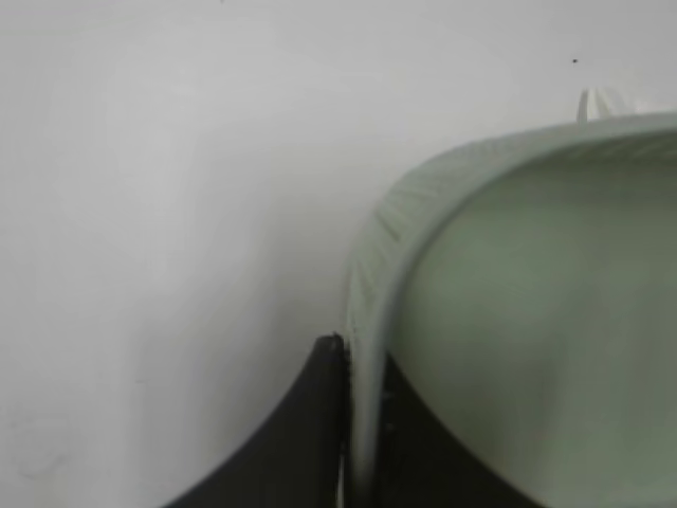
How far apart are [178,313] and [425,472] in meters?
0.141

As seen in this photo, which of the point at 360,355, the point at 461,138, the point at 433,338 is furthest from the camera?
the point at 461,138

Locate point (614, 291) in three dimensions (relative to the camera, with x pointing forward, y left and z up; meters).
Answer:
(0.184, -0.097, -0.019)

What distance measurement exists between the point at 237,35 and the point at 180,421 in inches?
5.61

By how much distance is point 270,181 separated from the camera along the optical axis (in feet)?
0.631

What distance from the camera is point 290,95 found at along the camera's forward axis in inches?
7.50

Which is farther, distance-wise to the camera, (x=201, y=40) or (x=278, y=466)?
(x=201, y=40)

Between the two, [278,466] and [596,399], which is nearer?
[278,466]

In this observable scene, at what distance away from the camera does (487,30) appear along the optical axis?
20.2 centimetres

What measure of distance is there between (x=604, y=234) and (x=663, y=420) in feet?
0.248

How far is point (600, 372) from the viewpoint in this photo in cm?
18.7

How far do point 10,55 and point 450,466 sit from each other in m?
0.184

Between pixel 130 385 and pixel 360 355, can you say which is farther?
pixel 130 385

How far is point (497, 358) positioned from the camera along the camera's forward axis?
179 mm

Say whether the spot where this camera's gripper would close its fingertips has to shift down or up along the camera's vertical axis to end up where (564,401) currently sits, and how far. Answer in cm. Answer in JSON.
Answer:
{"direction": "down", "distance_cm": 2.3}

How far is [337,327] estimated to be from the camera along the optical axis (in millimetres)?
203

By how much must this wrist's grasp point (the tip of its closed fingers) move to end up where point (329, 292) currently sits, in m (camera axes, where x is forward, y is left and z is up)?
(0.081, 0.006, 0.014)

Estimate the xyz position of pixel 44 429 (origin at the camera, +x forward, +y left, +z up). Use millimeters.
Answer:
(187, 105, -69)

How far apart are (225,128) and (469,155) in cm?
9.0

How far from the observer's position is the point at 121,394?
191 mm

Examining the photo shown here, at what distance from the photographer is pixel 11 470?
0.187m

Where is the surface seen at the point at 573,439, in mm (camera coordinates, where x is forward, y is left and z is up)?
(189, -85, -73)

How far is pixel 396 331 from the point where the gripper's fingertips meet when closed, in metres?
0.054

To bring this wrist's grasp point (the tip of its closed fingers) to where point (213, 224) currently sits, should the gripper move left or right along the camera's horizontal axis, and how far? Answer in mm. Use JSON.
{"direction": "left", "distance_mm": 49}

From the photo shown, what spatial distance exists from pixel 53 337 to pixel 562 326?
0.584 ft

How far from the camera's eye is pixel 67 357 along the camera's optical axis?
186mm

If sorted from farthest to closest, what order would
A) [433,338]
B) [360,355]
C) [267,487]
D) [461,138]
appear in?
[461,138], [433,338], [360,355], [267,487]
